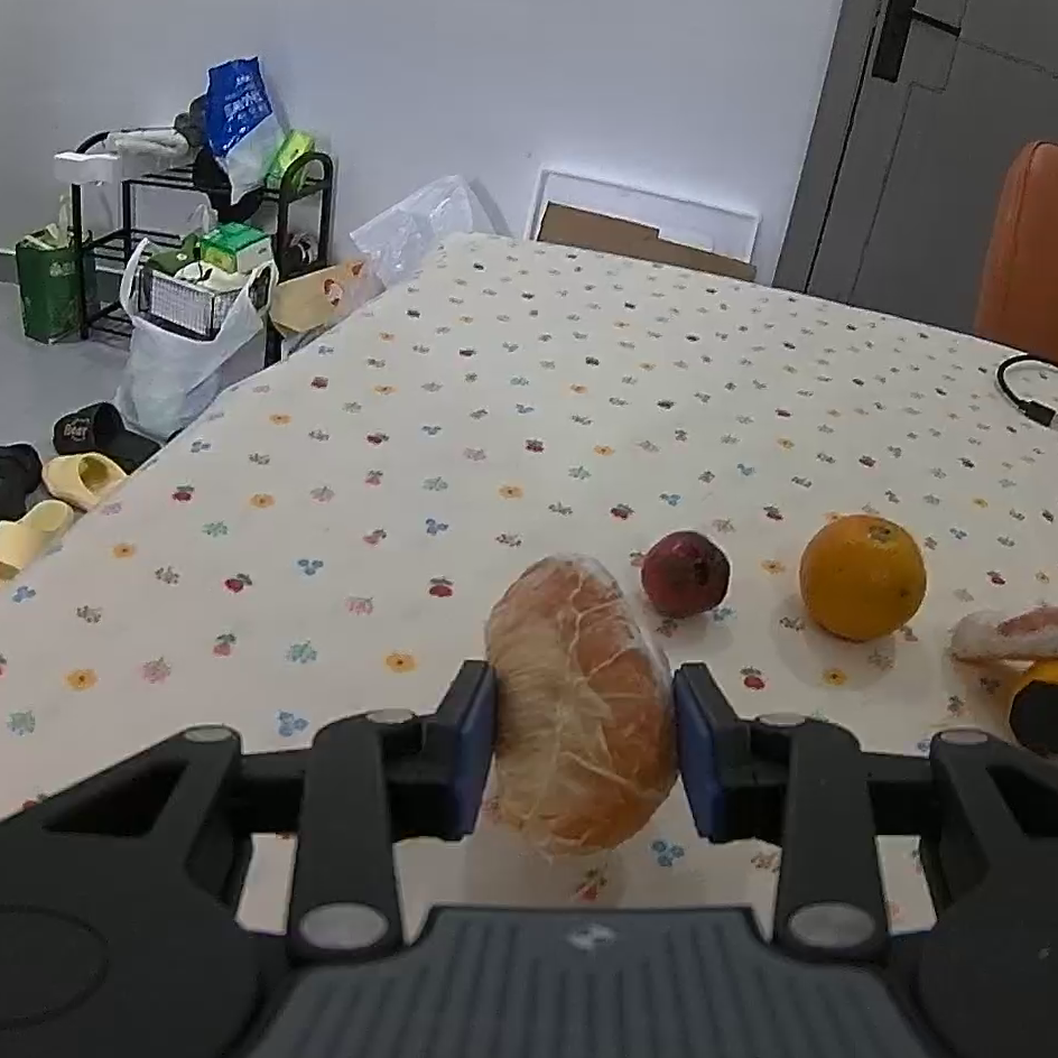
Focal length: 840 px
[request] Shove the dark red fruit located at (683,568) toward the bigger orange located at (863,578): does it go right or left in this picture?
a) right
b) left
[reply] a) right
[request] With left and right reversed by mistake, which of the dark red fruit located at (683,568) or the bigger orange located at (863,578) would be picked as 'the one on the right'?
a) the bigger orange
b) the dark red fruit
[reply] b) the dark red fruit
